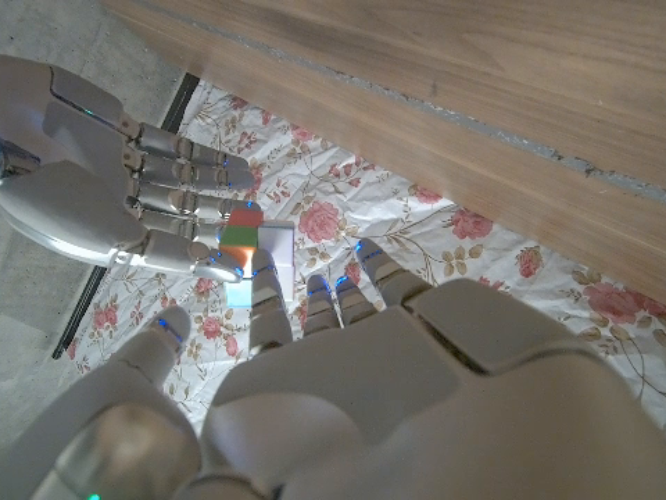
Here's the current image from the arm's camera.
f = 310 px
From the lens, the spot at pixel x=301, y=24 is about 12 in away.
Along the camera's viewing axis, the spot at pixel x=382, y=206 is 23 in out.
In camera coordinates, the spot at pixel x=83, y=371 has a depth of 34 in.
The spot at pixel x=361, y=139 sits 20 in from the camera.
